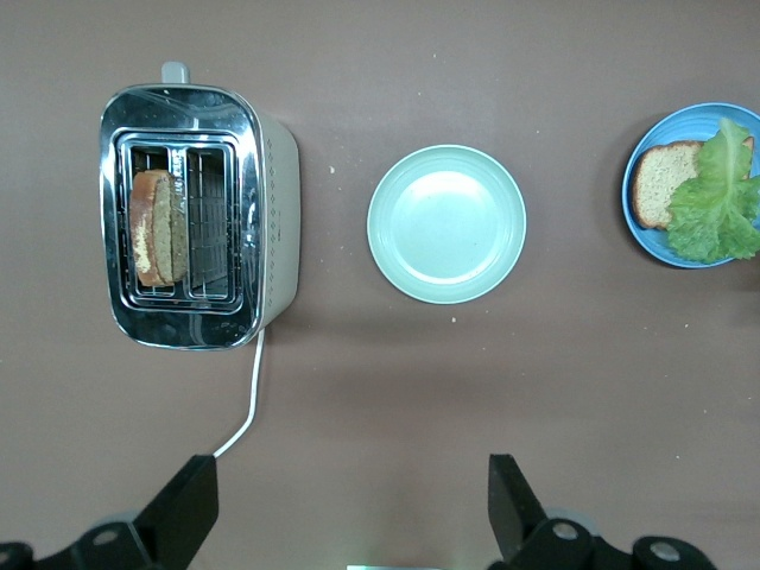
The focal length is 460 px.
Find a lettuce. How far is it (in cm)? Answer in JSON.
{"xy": [714, 207], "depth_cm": 54.4}
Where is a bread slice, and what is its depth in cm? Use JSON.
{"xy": [157, 216], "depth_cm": 39.0}
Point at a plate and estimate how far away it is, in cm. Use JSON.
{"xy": [447, 225], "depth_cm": 59.4}
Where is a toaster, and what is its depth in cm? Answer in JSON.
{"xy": [230, 159], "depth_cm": 41.5}
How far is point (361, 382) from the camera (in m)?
0.64
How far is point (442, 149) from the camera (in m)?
0.56
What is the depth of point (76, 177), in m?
0.60
